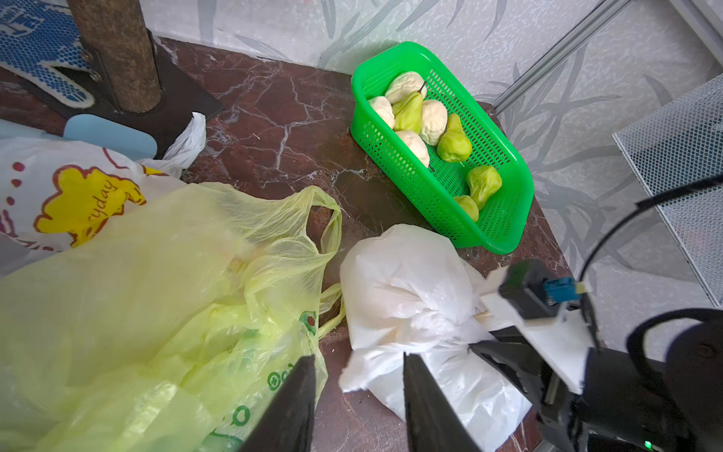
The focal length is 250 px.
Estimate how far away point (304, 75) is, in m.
0.473
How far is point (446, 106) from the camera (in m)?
0.545
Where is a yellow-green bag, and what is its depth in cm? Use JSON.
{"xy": [194, 332], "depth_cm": 22.0}
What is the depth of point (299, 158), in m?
0.405
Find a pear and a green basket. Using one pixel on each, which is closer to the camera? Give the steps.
Pear: pixel (455, 145), depth: about 51.1 cm
Green basket: pixel (430, 187), depth: about 38.8 cm
Compare the depths: 38.8 < 51.1
Closer: green basket
